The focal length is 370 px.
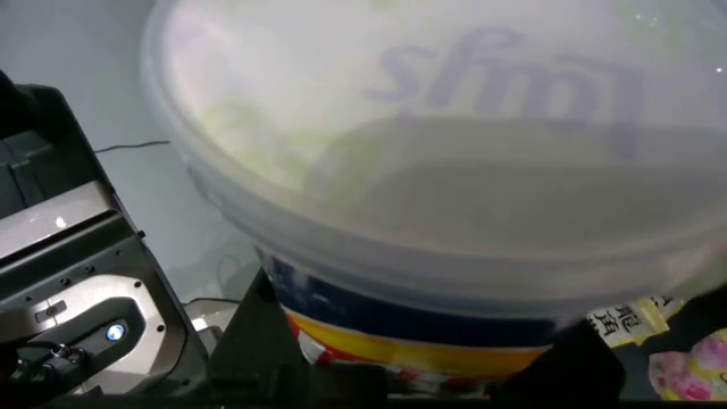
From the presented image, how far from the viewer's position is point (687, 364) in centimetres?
55.4

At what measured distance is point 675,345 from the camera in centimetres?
63.0

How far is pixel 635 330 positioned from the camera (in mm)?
622

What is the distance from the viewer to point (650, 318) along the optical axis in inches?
24.89
